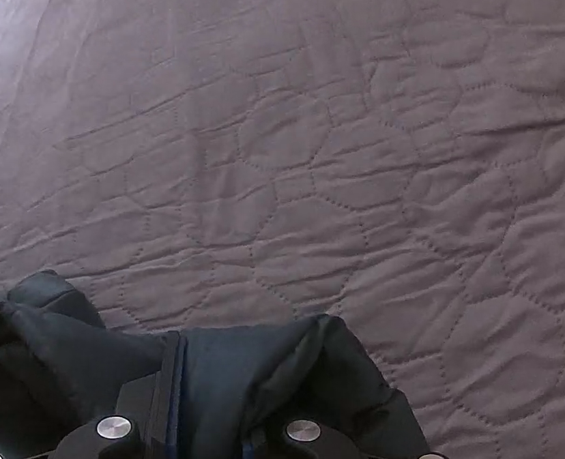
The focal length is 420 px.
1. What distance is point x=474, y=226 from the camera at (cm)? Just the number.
17.4
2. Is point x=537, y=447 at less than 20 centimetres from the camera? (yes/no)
yes
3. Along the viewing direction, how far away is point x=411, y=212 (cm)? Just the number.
18.5
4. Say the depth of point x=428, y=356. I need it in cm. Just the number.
15.9
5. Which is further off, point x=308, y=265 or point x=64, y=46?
point x=64, y=46
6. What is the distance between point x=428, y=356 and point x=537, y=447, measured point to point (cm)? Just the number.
6.5
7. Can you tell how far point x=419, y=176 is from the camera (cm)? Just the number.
19.1
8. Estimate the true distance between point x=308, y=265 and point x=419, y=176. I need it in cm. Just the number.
6.8
